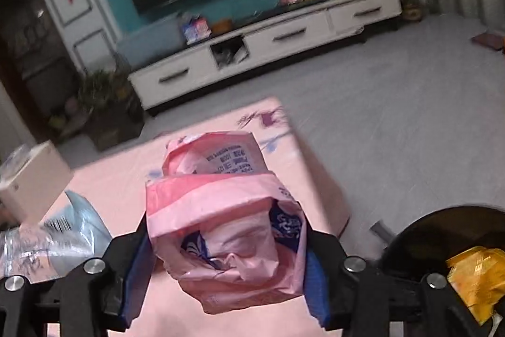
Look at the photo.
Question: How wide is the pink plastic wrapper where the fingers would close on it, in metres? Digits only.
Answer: 0.055

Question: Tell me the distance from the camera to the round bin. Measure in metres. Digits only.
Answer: 0.250

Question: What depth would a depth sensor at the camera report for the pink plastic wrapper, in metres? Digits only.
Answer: 0.097

